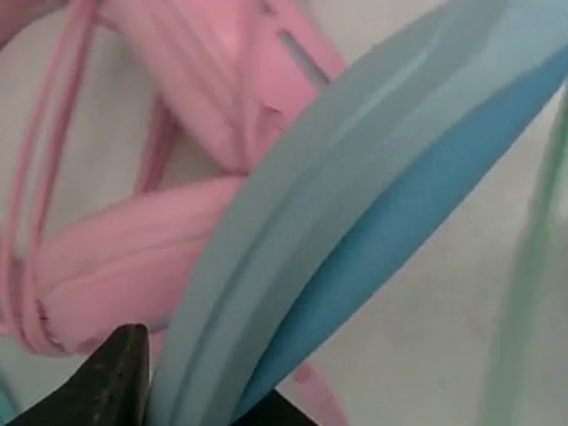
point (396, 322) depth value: 29.7 cm
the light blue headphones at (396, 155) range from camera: 8.1 cm
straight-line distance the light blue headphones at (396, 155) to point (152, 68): 14.6 cm
